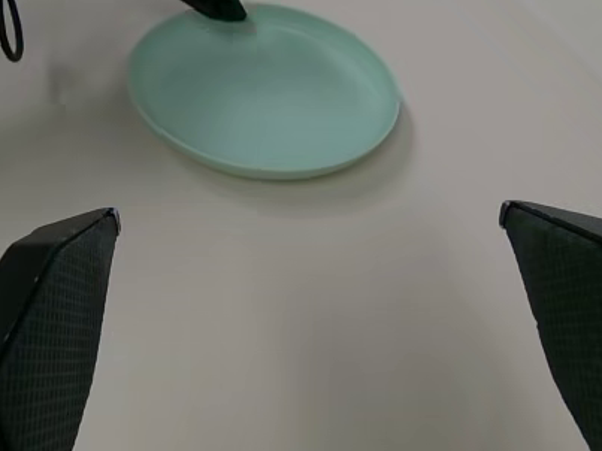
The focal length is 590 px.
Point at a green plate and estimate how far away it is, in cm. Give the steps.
Position in the image: (278, 94)
Opposite edges: (130, 91), (398, 91)
Size in the image = 398 − 130 = 268 px
Real size ≈ 18.4 cm
Distance from the camera = focal length × real size / size in the image = 590 × 18.4 / 268 = 40.5 cm
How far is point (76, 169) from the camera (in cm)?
34.7
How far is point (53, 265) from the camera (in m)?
0.07
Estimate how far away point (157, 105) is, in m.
0.38
